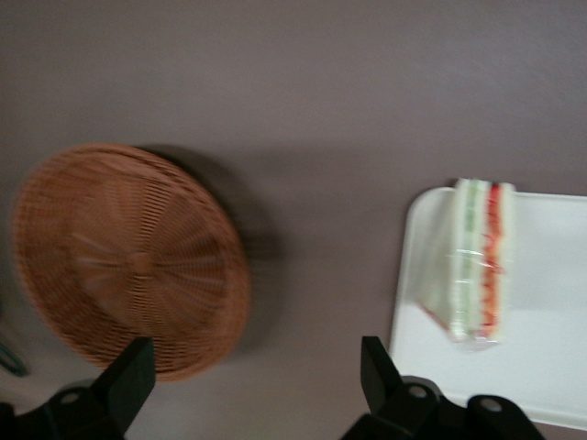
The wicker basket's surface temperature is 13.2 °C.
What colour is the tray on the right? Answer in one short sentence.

The tray is white.

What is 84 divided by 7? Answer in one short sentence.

84 divided by 7 is 12.

Does the camera see the sandwich seen at (477,261) at a greater distance than pixel (261,371)? Reply YES or NO.

NO

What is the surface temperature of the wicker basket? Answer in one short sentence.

The wicker basket's surface temperature is 13.2 °C.

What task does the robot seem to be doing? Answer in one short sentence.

It seems to be moving the sandwich between the tray and the basket.

The cream tray seen at (541,358) and the reddish-brown wicker basket seen at (120,258): which is further from the camera?

reddish-brown wicker basket

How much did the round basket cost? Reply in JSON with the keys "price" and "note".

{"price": null, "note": "The price of the basket can't be told from the photo."}

